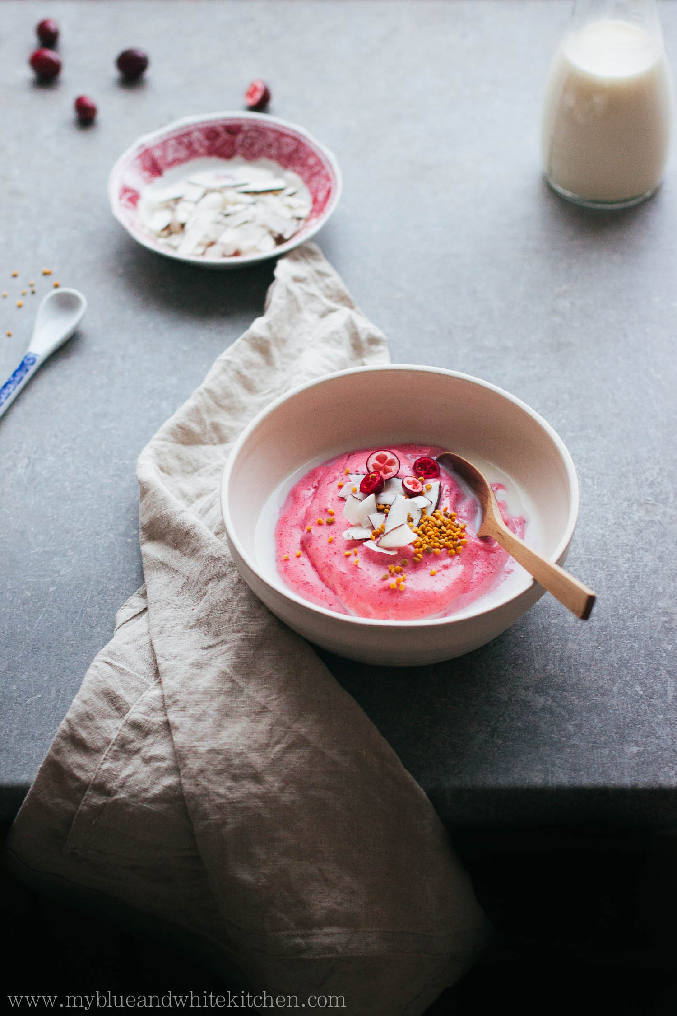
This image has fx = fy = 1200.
I need to know which of the pink and white patterned bowl @ (224, 145) and the white ceramic bowl @ (386, 426) is farther from the camera. the pink and white patterned bowl
Checking: how far is the wooden spoon @ (519, 547) from my camera right now? approximately 497 mm
Tell me the distance from the viewpoint to the bowl rim @ (385, 620). approximately 504 mm
Guess how far the pink smoothie in bowl @ (389, 535) is from the lens. approximately 532 mm
For this photo, is the point at (611, 648) or the point at (109, 280) closer to the camera? the point at (611, 648)
Compute the depth of the point at (284, 92) in camera coordinates. approximately 904 mm
i need the depth for the point at (395, 577) approximately 524 mm
Give the 3D distance separating the wooden spoon @ (519, 547) and the pink smoothie in bowl @ (389, 535). approximately 63 mm
